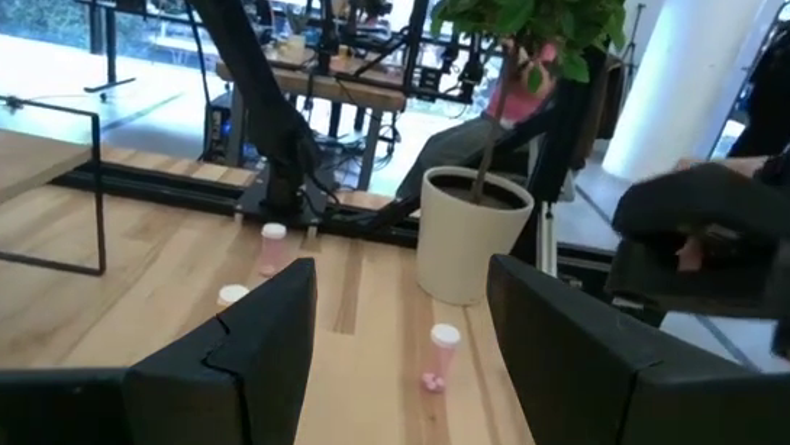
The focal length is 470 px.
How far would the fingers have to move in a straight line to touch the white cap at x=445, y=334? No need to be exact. 13 inches
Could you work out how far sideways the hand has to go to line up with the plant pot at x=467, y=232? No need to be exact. right 4 inches
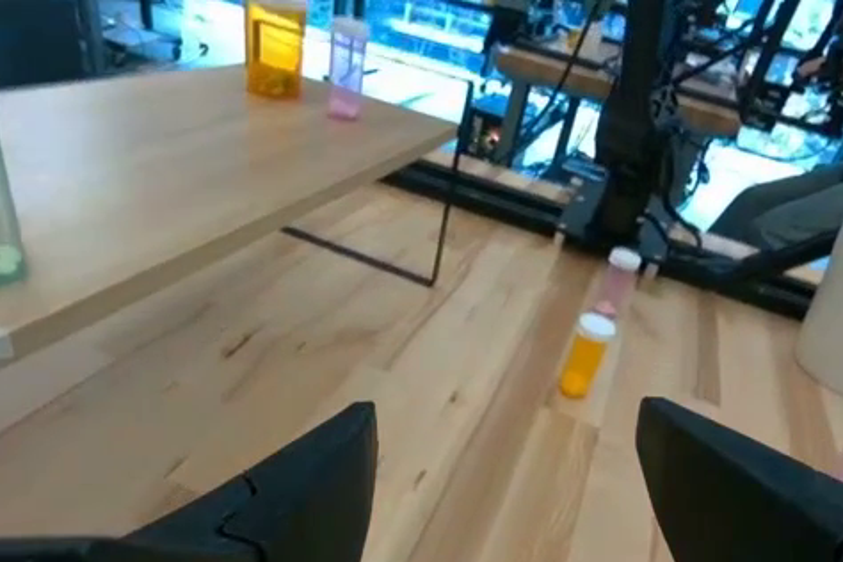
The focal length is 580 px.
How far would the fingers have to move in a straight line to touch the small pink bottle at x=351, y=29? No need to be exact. 13 inches
